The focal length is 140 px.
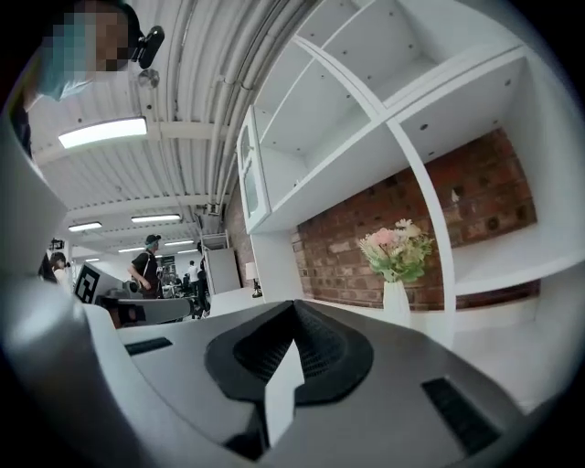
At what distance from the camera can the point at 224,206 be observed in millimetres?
3346

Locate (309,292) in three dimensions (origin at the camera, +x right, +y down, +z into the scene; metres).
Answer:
(0.105, 0.391, 0.864)

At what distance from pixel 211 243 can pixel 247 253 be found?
5.623ft

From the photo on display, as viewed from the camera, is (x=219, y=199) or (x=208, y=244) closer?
(x=219, y=199)

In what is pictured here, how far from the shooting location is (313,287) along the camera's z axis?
830 mm

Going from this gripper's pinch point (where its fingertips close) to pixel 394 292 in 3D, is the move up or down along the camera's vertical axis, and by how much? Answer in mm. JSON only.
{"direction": "down", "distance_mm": 105}

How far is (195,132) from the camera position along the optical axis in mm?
1318

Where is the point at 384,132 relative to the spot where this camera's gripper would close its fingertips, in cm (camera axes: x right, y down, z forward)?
(16.2, -22.4, 7.3)

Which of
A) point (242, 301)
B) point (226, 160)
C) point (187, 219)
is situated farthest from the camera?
point (187, 219)

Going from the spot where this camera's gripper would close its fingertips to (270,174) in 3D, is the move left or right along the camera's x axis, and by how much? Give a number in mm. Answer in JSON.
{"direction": "left", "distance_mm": 87}

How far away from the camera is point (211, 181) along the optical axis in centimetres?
206.2

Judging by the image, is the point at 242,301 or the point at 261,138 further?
the point at 242,301

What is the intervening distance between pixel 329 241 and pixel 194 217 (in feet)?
14.19

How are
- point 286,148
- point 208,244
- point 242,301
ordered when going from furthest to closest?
point 208,244 > point 242,301 > point 286,148

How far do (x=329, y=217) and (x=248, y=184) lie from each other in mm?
445

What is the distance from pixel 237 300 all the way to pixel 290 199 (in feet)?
4.95

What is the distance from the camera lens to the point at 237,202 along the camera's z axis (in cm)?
230.9

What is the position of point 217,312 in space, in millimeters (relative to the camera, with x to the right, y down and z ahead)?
(-727, 757, 1111)

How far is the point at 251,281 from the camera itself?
2030 millimetres

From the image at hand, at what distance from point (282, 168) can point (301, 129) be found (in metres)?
0.18

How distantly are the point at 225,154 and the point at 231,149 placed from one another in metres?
0.12

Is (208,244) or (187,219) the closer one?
(208,244)

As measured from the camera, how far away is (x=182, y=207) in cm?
303.0

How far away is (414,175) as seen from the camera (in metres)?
0.34

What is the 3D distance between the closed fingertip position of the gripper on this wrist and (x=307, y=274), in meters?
0.79

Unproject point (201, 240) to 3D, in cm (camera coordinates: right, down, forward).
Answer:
(-212.3, 18.7, 284.8)

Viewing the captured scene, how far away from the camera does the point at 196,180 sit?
2448 mm
